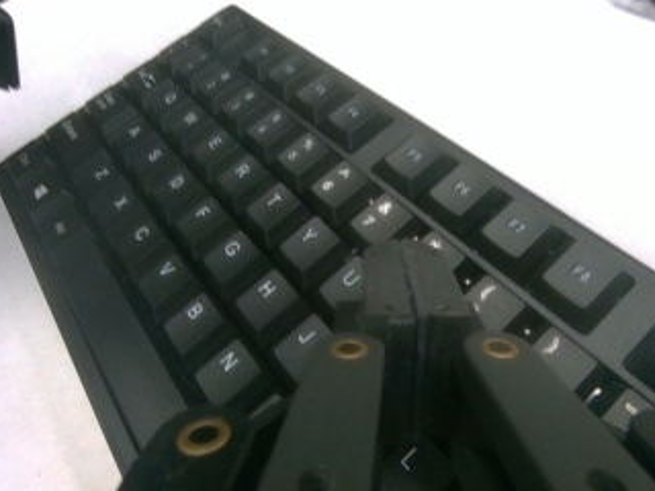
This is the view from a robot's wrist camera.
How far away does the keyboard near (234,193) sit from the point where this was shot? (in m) 0.14
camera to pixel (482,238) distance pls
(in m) 0.11
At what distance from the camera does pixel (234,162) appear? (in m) 0.15
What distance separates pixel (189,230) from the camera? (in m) 0.14
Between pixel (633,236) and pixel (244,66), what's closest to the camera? pixel (633,236)
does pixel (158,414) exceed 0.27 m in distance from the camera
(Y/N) N
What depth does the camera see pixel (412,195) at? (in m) 0.13
